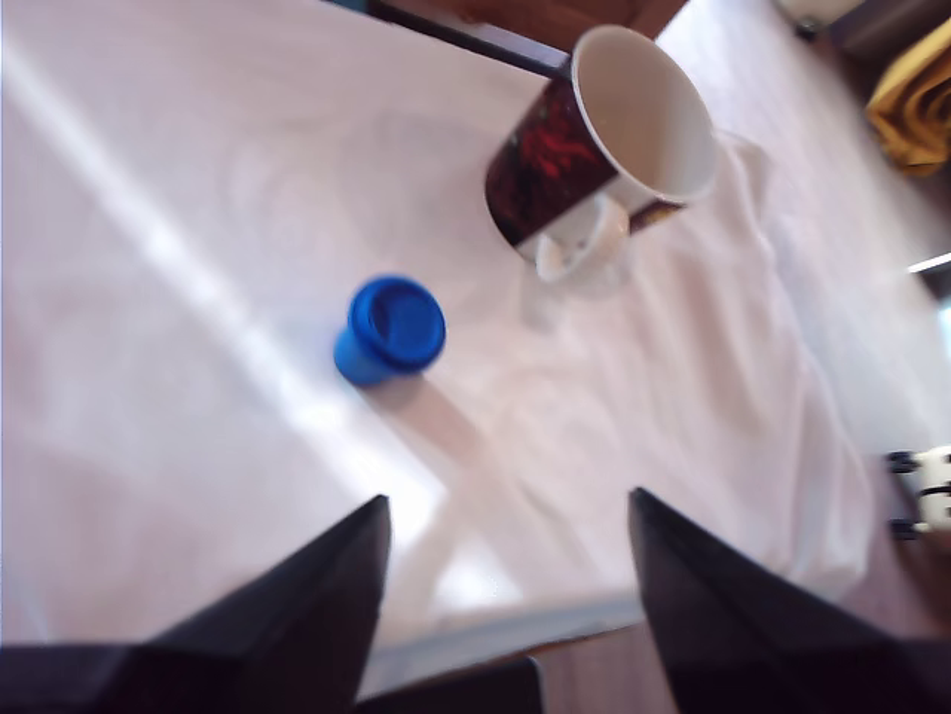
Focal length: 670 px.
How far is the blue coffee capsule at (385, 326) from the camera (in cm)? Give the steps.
Physical size: about 3.5 cm
Opposite edges: (372, 280), (399, 376)
Size in the image = sqrt((399 - 372)^2 + (376 - 280)^2) = 100 px
Depth = focal length * physical size / size in the image = 670 * 3.5 / 100 = 23.4 cm
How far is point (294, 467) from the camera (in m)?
0.255
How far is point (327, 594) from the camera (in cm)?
9.8
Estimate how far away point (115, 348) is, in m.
0.237
